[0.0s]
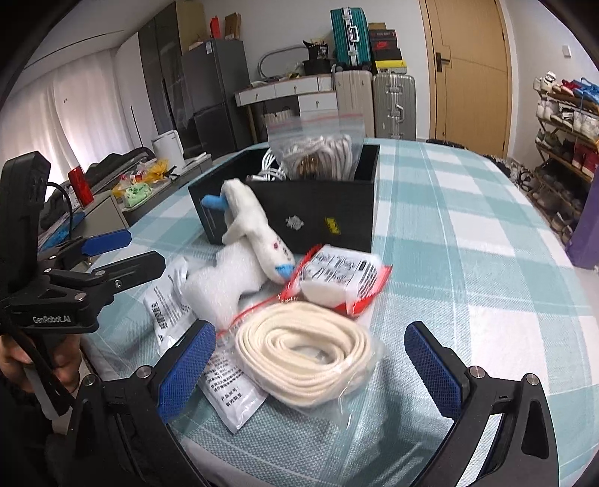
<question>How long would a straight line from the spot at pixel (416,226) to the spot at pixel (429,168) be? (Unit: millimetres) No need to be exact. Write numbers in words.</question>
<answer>Two hundred eleven millimetres.</answer>
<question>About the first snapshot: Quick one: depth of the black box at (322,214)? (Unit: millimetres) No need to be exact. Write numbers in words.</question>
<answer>One hundred seventy-six millimetres.</answer>
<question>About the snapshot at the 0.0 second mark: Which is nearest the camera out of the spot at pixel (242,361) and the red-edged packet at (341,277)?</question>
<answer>The spot at pixel (242,361).</answer>
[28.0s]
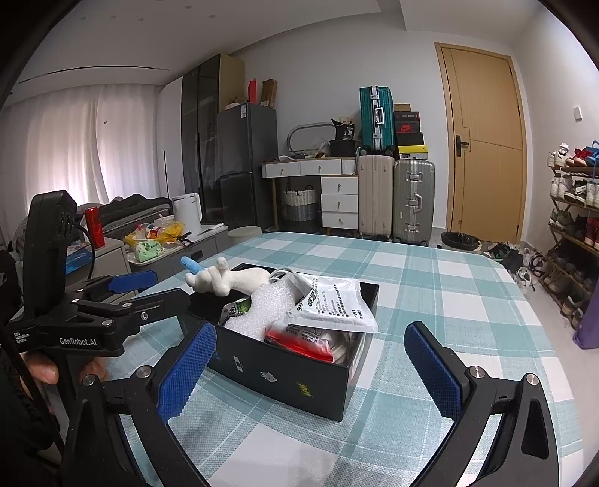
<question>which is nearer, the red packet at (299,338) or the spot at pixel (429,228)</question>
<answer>The red packet at (299,338).</answer>
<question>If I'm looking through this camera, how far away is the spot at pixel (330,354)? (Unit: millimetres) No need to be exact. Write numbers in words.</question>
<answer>One hundred fifty-four millimetres.</answer>
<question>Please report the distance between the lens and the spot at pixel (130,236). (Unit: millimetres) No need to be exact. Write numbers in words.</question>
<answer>Eight hundred eighty-five millimetres.</answer>
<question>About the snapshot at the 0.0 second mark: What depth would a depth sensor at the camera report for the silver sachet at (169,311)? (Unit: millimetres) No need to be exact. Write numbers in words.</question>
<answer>One hundred seventy-two millimetres.</answer>
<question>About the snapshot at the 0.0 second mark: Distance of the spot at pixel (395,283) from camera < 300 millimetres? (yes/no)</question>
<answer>Yes.</answer>
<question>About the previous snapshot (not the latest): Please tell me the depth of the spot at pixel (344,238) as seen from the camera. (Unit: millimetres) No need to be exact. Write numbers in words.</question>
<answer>One hundred eighty-five millimetres.</answer>
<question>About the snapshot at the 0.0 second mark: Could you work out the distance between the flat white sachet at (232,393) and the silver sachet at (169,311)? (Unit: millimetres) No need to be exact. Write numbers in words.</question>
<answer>One hundred ten millimetres.</answer>
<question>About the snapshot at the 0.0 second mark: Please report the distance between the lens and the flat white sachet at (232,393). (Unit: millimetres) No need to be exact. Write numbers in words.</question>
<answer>One hundred five millimetres.</answer>
